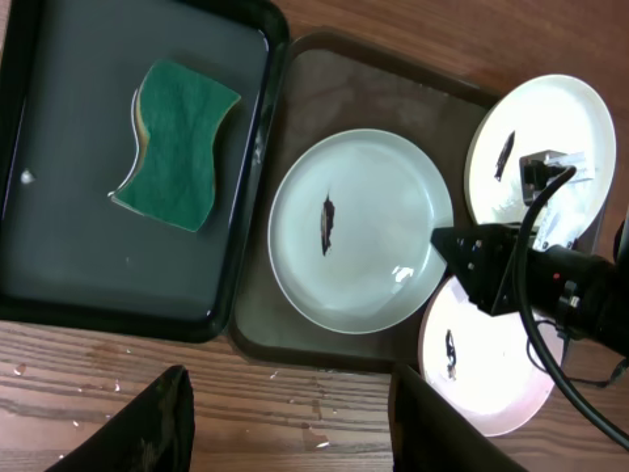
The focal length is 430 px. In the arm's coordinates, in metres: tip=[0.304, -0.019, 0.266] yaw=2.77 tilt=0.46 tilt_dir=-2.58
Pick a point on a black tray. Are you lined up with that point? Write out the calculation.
Black tray: pixel (76, 264)
Where the gripper would land: (196, 248)
Error right in the picture ≈ -0.094 m
Error up in the picture ≈ -0.011 m
Picture right, in the arm's axes = (cos(yaw), sin(yaw)) = (cos(2.77), sin(2.77)) = (-0.932, 0.363)
Picture up, in the arm's axes = (-sin(yaw), cos(yaw)) = (-0.363, -0.932)
Move = error right × picture right + error up × picture up = -0.094 × (-0.932, 0.363) + (-0.011) × (-0.363, -0.932) = (0.092, -0.024) m
Goal = tip + move = (0.304, -0.019) + (0.092, -0.024) = (0.396, -0.043) m
Length of the move = √(0.092² + (-0.024)²) = 0.095 m
Lined up (within 0.02 m)? 0.095 ≥ 0.02, so no
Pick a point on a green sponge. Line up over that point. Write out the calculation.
Green sponge: pixel (184, 102)
Where the gripper would land: (196, 248)
Error right in the picture ≈ -0.011 m
Error up in the picture ≈ 0.113 m
Picture right, in the arm's axes = (cos(yaw), sin(yaw)) = (cos(2.77), sin(2.77)) = (-0.932, 0.363)
Picture up, in the arm's axes = (-sin(yaw), cos(yaw)) = (-0.363, -0.932)
Move = error right × picture right + error up × picture up = -0.011 × (-0.932, 0.363) + 0.113 × (-0.363, -0.932) = (-0.031, -0.109) m
Goal = tip + move = (0.304, -0.019) + (-0.031, -0.109) = (0.273, -0.128) m
Length of the move = √((-0.031)² + (-0.109)²) = 0.113 m
Lined up to begin with (within 0.02 m)? 0.113 ≥ 0.02, so no
